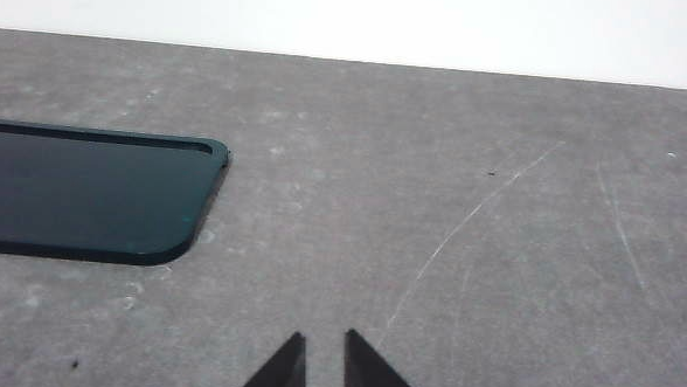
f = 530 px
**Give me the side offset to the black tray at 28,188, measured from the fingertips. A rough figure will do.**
21 centimetres to the left

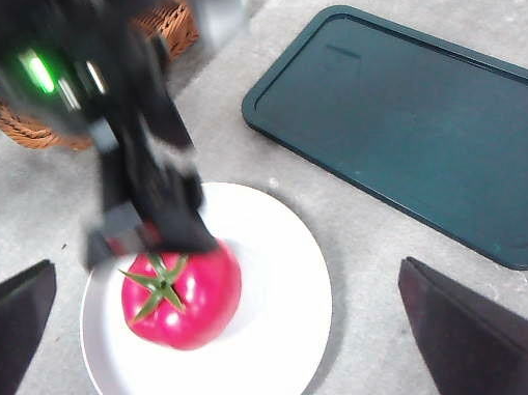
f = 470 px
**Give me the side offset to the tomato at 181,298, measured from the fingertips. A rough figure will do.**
3 centimetres to the left

